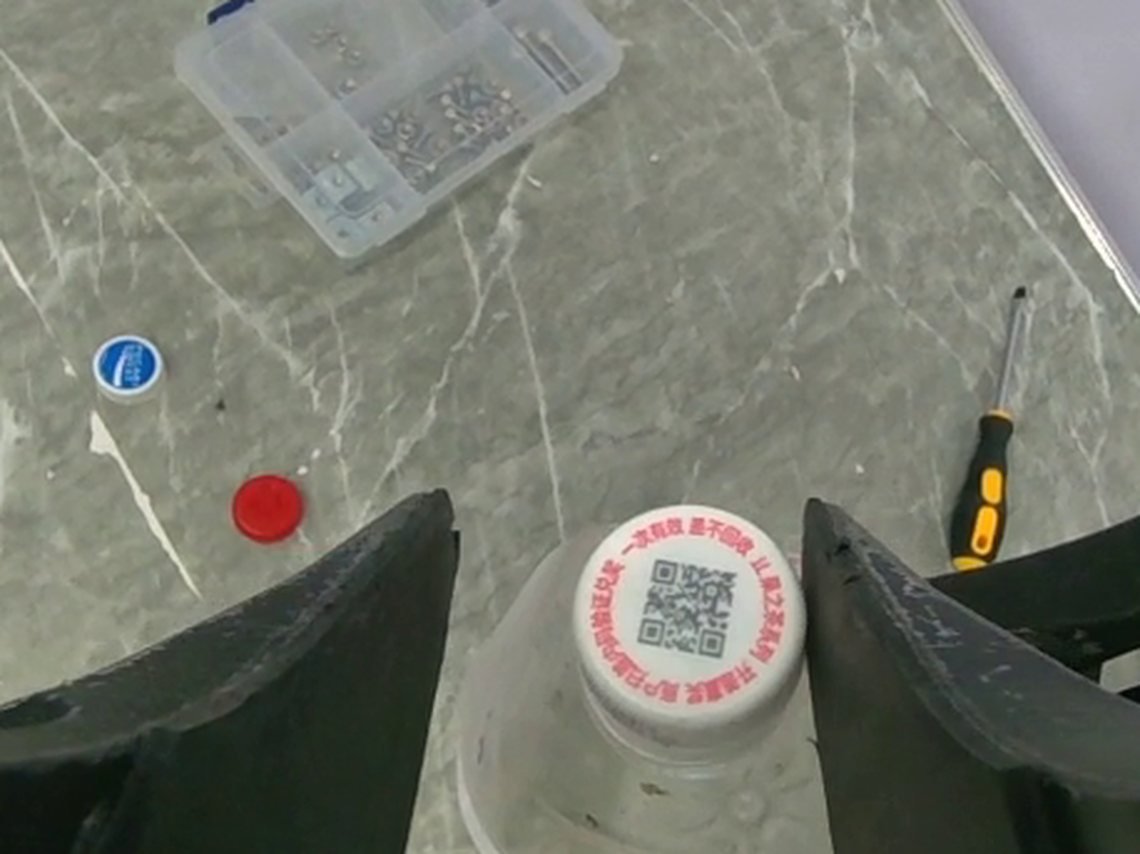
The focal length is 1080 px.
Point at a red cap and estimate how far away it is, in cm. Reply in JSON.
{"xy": [267, 499], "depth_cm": 51.2}
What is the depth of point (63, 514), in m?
0.490
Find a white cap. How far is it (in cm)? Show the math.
Location: (685, 603)
Edges: (689, 506), (689, 760)
Size in the image = 760 - 506 = 254 px
True size: about 3.2 cm
Depth = focal length * true size / size in the image = 1080 * 3.2 / 254 = 13.6 cm
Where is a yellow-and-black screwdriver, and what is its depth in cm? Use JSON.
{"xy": [979, 509], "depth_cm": 62.6}
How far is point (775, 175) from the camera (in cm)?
67.3
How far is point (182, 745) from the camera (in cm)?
6.7
